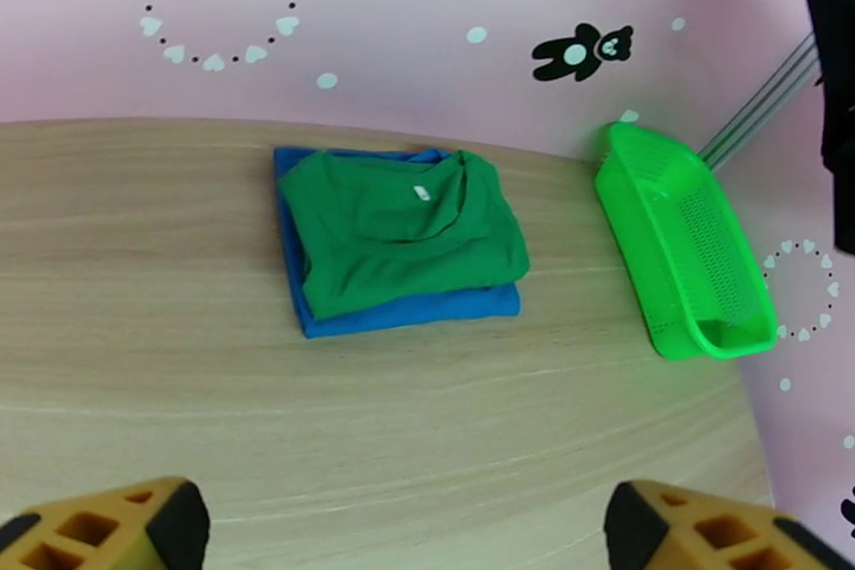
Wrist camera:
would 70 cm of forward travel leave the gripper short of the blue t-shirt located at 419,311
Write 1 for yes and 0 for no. 0
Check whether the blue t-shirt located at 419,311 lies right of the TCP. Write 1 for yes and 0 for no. 1
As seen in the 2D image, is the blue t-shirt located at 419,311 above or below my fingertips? above
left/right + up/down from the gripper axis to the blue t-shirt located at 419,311 right 1.6 cm / down 16.9 cm
